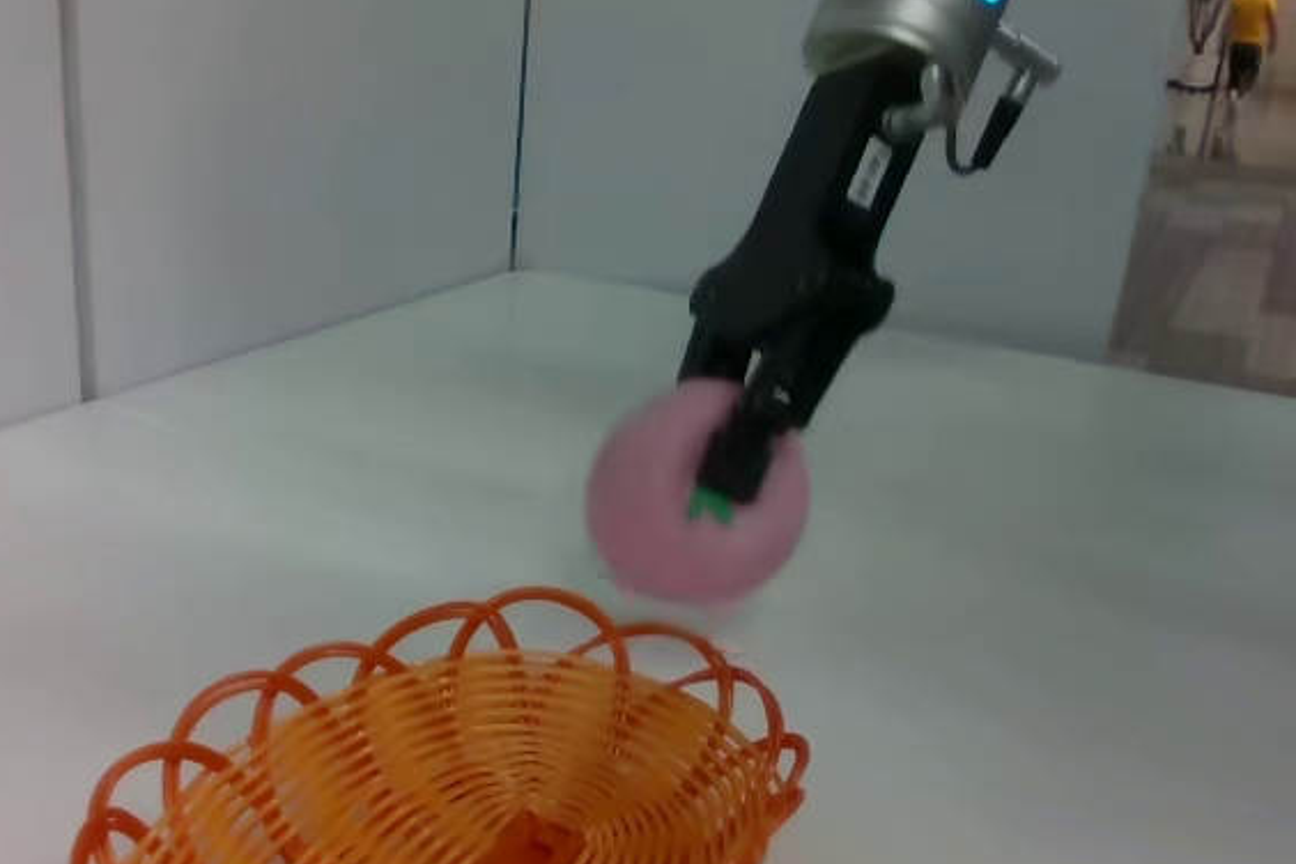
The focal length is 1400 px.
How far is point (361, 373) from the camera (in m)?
0.684
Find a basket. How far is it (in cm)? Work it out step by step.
Position in the image: (449, 839)
Endpoints: (90, 803), (800, 803)
Span in the image = 800 - 90 = 710 px
Physical span ≈ 14.2 cm
Distance = focal length × physical span / span in the image = 1400 × 14.2 / 710 = 28.0 cm
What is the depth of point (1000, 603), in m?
0.463
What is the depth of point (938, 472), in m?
0.584
